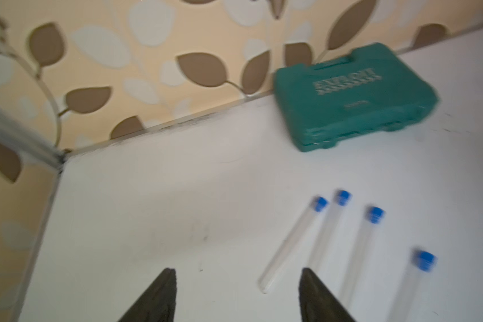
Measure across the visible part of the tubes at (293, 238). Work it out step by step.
Actual span ≈ 16.1 cm
Endpoints: (259, 288), (322, 197)
Apparent span = √((322 - 259)² + (288 - 197)²) = 111 px
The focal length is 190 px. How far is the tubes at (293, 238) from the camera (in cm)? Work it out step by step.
Depth = focal length × actual span / apparent span = 190 × 16.1 / 111 = 27.6 cm
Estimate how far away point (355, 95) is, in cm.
34.4
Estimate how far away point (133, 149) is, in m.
0.442
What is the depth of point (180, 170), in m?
0.391
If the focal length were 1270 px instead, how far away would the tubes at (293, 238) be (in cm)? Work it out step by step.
Depth = focal length × actual span / apparent span = 1270 × 16.1 / 111 = 184.2 cm
